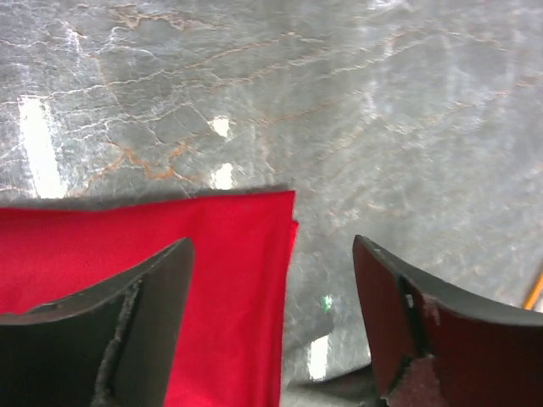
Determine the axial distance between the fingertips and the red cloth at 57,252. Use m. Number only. 0.019
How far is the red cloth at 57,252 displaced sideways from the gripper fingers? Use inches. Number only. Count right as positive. -4.9
